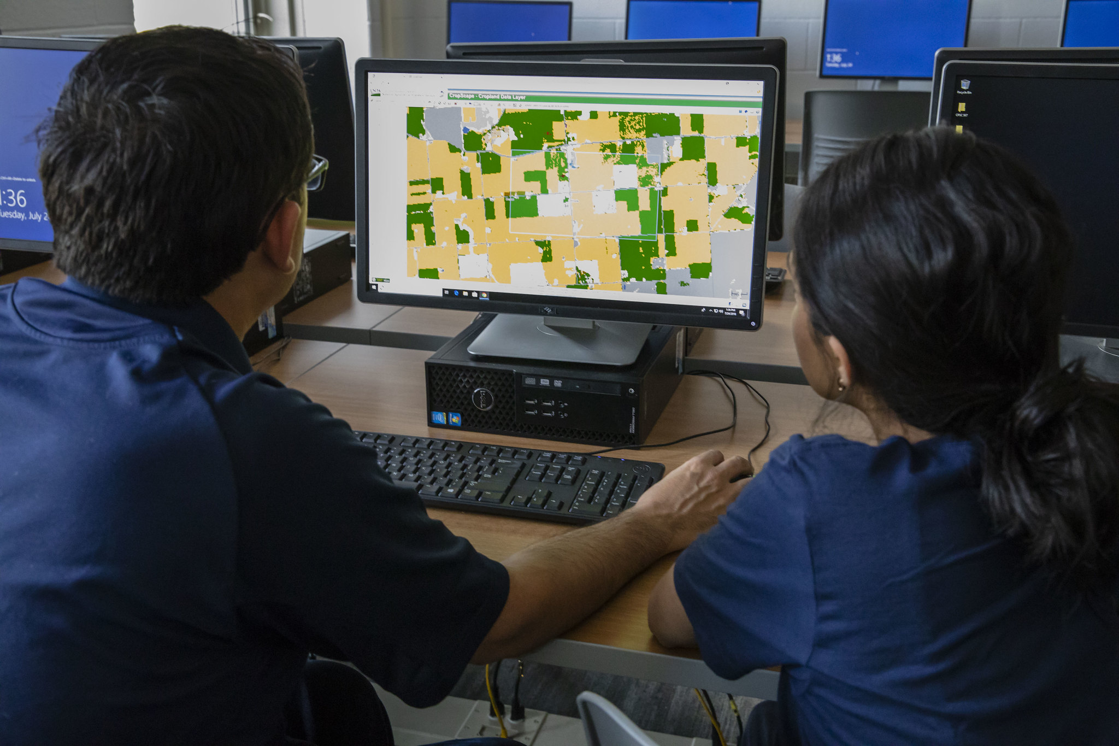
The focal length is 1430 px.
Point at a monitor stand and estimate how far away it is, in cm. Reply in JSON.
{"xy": [561, 340], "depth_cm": 174.1}
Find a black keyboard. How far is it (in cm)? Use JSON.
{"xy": [513, 477], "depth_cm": 156.8}
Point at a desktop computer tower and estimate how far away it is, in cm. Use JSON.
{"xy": [552, 392], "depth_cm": 168.0}
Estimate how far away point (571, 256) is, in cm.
169.0
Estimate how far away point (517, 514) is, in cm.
151.9
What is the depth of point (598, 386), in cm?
166.5
